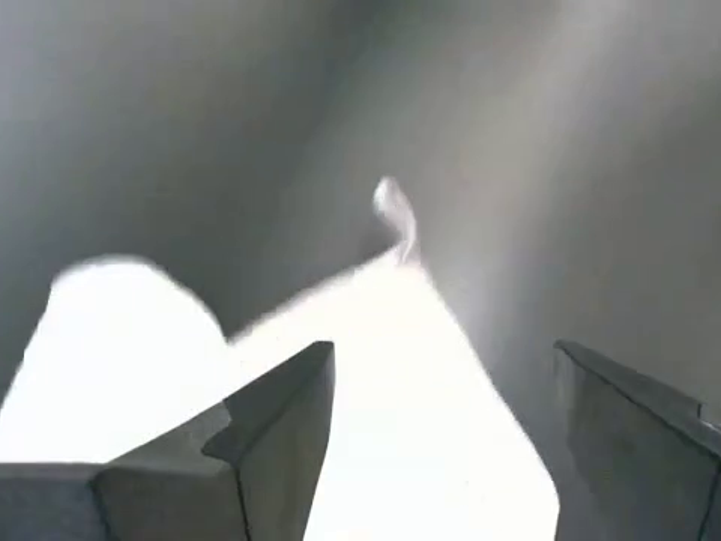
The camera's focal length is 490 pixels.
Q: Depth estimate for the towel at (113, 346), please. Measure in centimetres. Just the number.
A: 20.4
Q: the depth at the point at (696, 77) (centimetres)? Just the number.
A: 28.4
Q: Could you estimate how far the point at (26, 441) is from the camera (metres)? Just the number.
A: 0.191
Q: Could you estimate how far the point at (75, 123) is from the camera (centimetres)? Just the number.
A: 23.1
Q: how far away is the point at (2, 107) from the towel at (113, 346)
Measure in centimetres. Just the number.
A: 12.1
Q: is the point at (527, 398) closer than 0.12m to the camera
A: no
